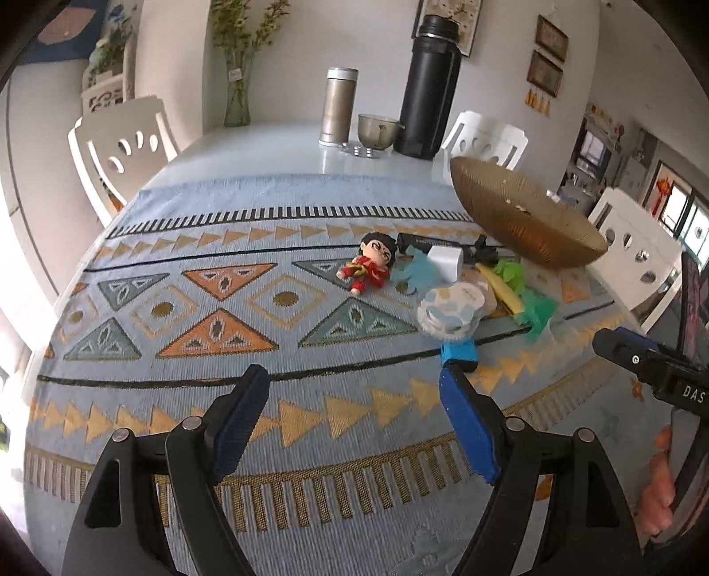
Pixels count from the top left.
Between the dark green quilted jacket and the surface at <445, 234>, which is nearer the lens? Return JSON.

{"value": null}

I'd like the distance from the camera to the red-suited doll. Answer in centimetres. Return JSON.

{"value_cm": 21.3}

Point to a white charger block. Return JSON.

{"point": [445, 262]}

